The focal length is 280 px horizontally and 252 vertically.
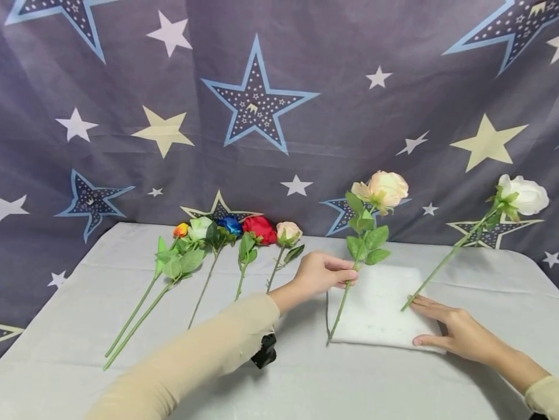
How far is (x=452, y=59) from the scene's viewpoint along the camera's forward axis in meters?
0.381

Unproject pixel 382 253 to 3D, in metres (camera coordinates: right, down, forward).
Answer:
(0.164, 0.076, 0.447)

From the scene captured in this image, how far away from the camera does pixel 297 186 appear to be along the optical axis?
22.83 inches

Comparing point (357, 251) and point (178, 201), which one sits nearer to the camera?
point (357, 251)

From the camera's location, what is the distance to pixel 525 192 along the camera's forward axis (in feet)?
1.558

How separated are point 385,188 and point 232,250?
0.357 meters

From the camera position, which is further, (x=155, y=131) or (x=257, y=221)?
(x=257, y=221)

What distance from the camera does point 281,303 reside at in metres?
0.395

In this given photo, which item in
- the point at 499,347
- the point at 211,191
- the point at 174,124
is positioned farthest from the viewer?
the point at 211,191

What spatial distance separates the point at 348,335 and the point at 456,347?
16.1 centimetres

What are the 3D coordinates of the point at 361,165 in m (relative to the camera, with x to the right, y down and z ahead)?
(0.154, -0.092, 0.530)

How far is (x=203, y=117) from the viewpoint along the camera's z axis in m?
0.518

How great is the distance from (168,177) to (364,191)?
1.380ft

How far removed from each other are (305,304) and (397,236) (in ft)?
0.989

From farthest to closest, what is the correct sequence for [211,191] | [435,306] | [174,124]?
1. [211,191]
2. [174,124]
3. [435,306]

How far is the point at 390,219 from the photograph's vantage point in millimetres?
655

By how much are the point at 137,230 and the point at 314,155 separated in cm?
48.6

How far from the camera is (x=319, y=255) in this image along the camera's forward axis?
17.69 inches

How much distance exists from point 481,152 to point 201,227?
1.929ft

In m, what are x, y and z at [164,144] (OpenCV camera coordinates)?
(-0.227, -0.144, 0.560)

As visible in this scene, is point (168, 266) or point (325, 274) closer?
point (325, 274)

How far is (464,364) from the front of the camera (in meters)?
0.448

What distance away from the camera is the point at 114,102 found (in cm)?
50.0
